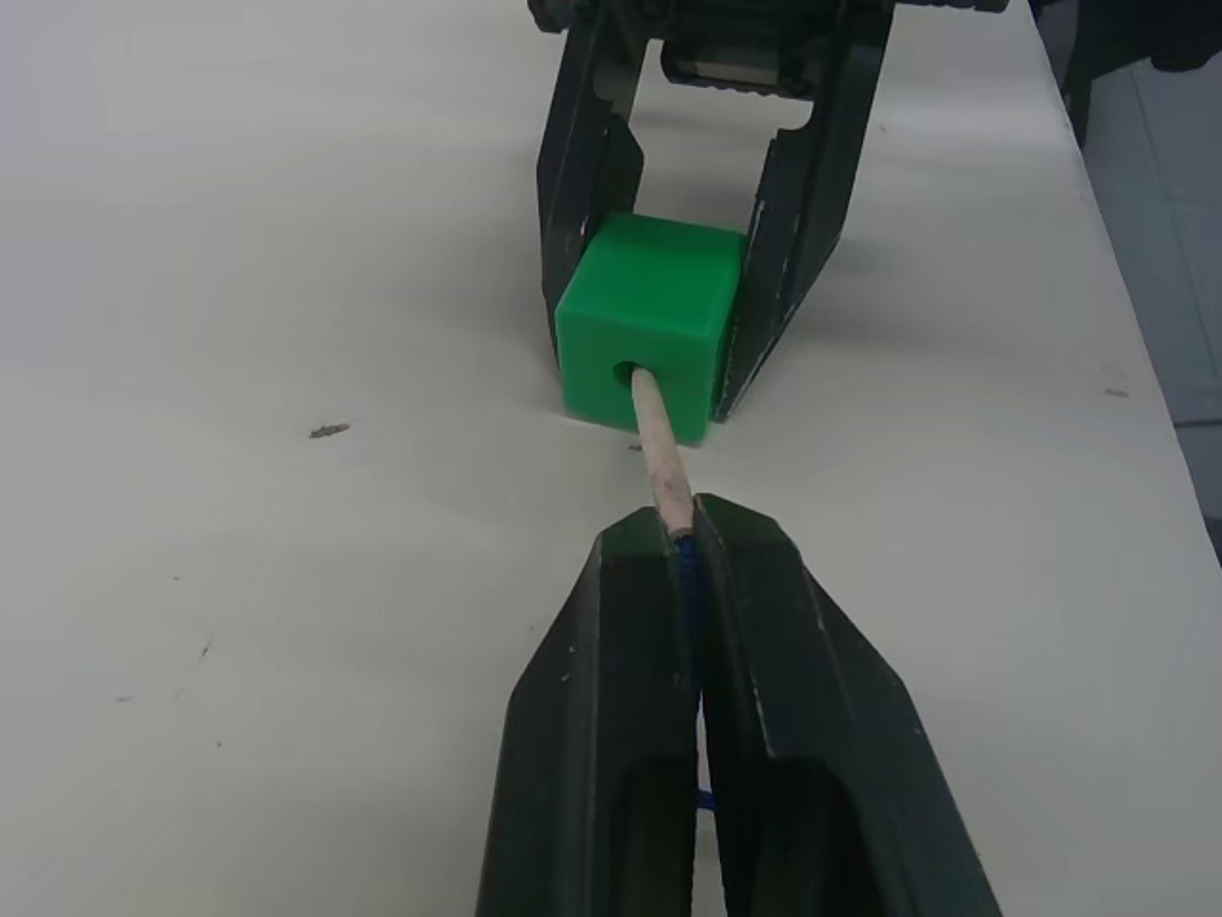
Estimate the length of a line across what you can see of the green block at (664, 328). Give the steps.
Real span ≈ 3.0 cm
Edges: (556, 308), (726, 340)
Apparent span = √((726 − 556)² + (340 − 308)²) = 173 px
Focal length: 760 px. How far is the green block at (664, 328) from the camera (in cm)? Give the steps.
Distance = focal length × real span / apparent span = 760 × 3.0 / 173 = 13.2 cm
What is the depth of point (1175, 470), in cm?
14.9
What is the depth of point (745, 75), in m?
0.158
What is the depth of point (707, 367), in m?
0.132
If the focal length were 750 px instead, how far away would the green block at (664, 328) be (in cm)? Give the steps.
Distance = focal length × real span / apparent span = 750 × 3.0 / 173 = 13.0 cm
